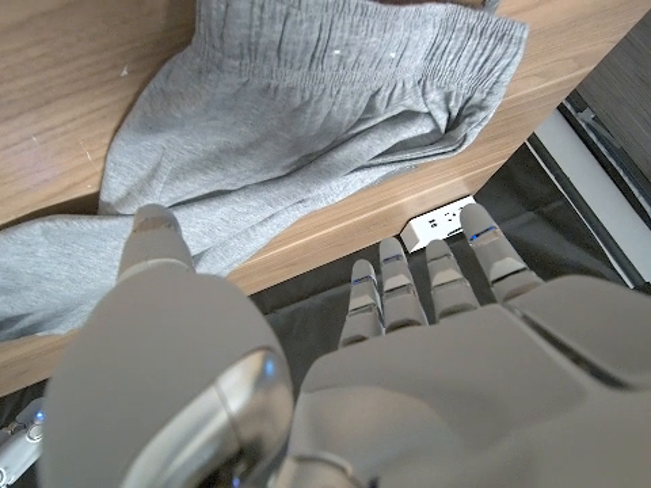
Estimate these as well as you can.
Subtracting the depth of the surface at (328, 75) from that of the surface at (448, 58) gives 0.044 metres.
